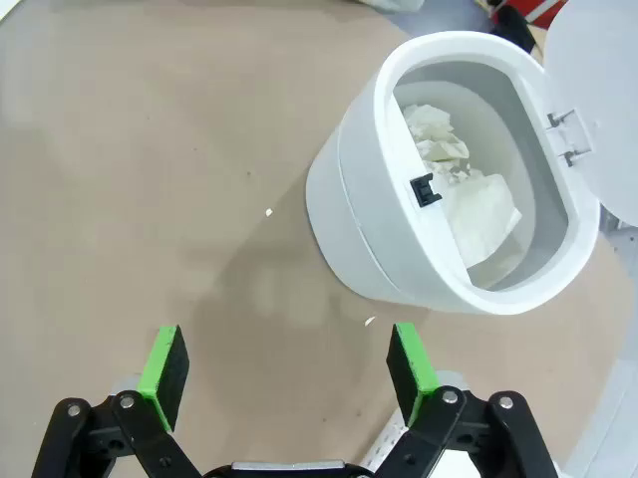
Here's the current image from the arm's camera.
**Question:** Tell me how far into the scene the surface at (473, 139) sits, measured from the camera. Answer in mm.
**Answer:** Roughly 216 mm

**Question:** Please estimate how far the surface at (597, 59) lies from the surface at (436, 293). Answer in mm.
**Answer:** Roughly 136 mm

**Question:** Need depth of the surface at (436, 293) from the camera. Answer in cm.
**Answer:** Roughly 14.7 cm

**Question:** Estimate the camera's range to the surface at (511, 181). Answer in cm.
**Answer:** Roughly 20.0 cm

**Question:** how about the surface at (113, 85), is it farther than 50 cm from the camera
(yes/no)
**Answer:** No

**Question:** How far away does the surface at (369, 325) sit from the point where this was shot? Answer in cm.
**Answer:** Roughly 26.0 cm

